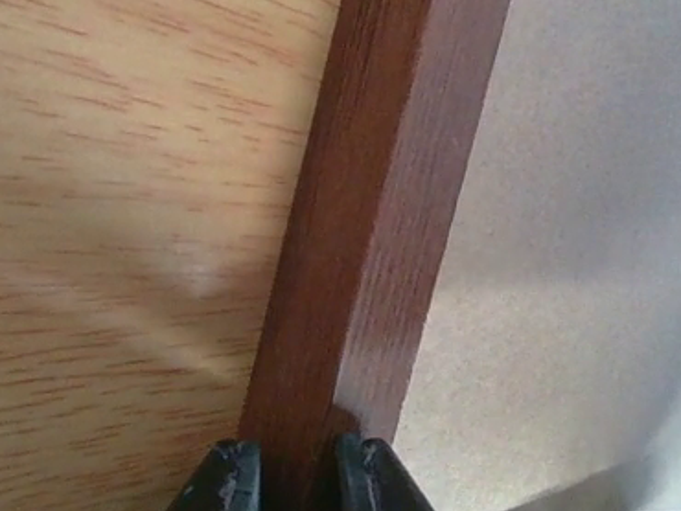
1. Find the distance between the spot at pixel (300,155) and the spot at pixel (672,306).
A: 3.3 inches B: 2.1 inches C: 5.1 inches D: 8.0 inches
C
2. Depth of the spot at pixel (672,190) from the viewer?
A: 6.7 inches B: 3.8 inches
A
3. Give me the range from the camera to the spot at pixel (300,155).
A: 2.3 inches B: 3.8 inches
B
